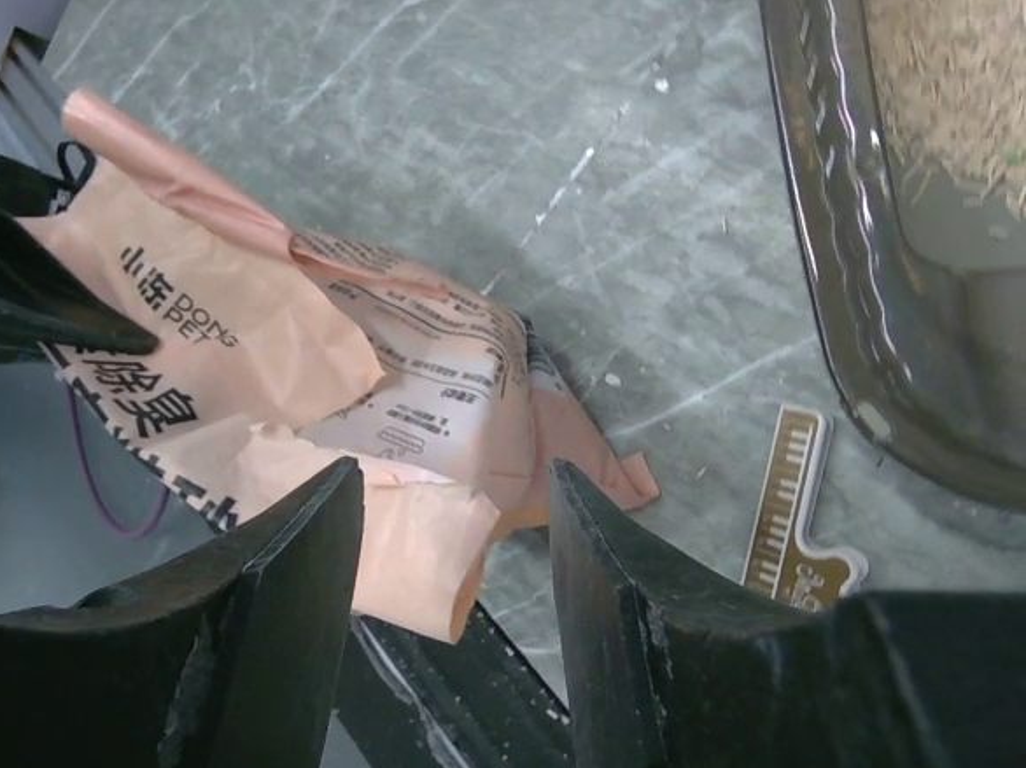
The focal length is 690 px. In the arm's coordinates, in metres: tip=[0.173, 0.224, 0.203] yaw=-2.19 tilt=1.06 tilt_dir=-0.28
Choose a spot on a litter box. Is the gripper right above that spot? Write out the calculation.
Litter box: at (914, 277)
Spot straight below the gripper: (685, 460)
Error right in the image ~ 0.090 m
Error up in the image ~ 0.055 m
Image right, in the arm's axes = (cos(yaw), sin(yaw)) = (cos(-2.19), sin(-2.19)) = (-0.580, -0.814)
Image up, in the arm's axes = (-sin(yaw), cos(yaw)) = (0.814, -0.580)
Move = error right * image right + error up * image up = 0.090 * (-0.580, -0.814) + 0.055 * (0.814, -0.580) = (-0.007, -0.105) m
Target = tip + move = (0.173, 0.224) + (-0.007, -0.105) = (0.166, 0.119) m
Length of the move = sqrt((-0.007)**2 + (-0.105)**2) = 0.105 m
Lined up (within 0.02 m)? 0.105 >= 0.02, so no
